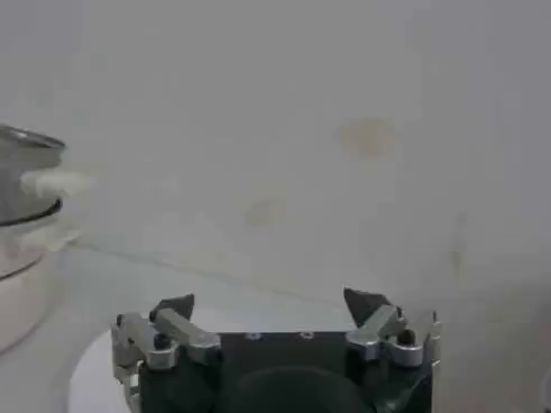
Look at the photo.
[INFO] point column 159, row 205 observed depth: 679mm
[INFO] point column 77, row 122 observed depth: 657mm
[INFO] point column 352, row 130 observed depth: 636mm
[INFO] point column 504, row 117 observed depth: 618mm
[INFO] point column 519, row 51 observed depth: 595mm
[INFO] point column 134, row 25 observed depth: 621mm
